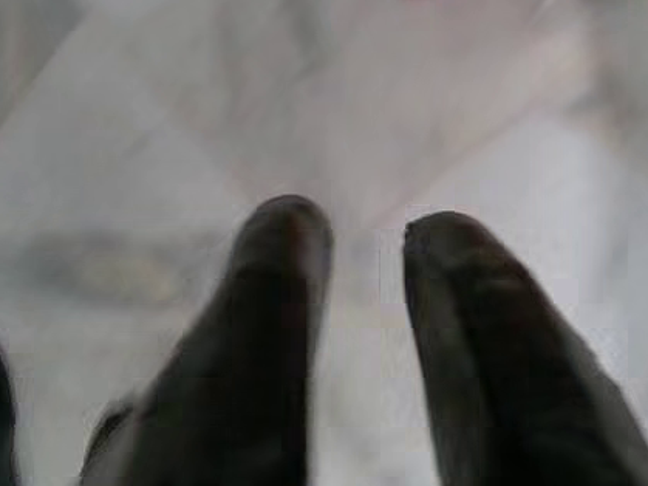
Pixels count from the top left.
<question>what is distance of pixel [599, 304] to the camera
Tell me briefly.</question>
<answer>I'd estimate 67.1 cm.</answer>
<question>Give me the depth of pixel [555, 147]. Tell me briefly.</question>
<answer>Around 65.7 cm.</answer>
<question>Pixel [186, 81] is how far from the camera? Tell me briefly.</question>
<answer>64.5 cm or so.</answer>
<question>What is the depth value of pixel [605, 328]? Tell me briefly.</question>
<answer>Around 67.3 cm.</answer>
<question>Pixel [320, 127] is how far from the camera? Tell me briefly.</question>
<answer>65.0 cm.</answer>
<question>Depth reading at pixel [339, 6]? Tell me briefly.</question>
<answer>Estimated at 64.4 cm.</answer>
